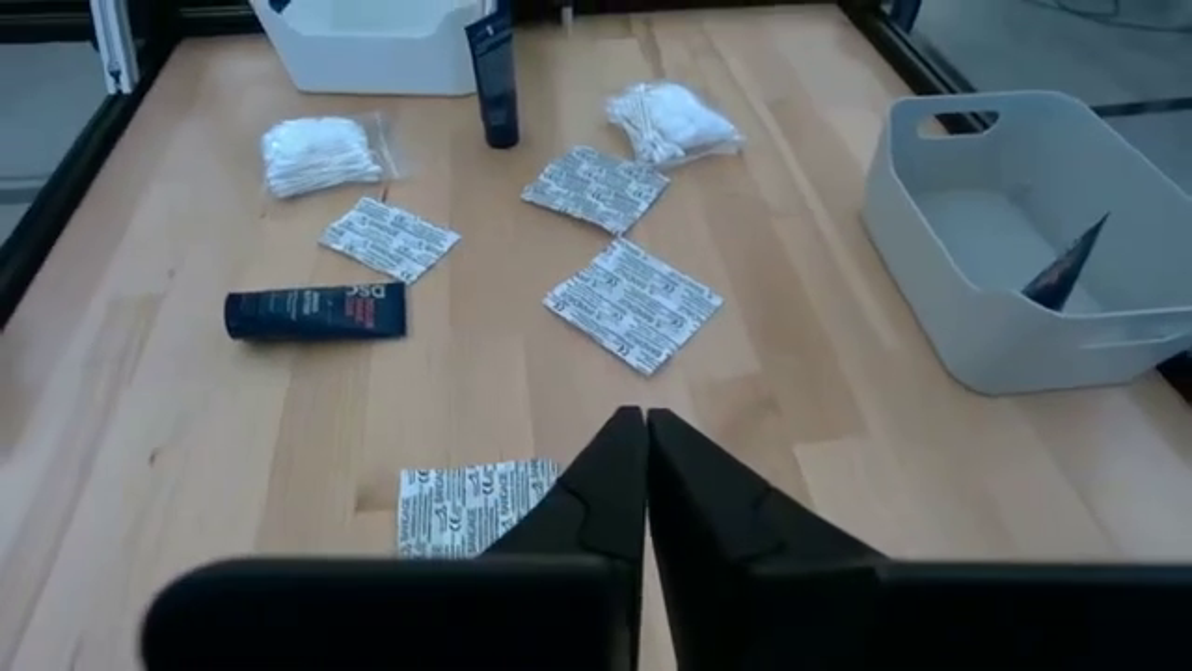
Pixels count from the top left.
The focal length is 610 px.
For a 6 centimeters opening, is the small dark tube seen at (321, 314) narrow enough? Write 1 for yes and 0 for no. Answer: 1
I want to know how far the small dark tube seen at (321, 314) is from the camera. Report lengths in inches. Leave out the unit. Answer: 14.5
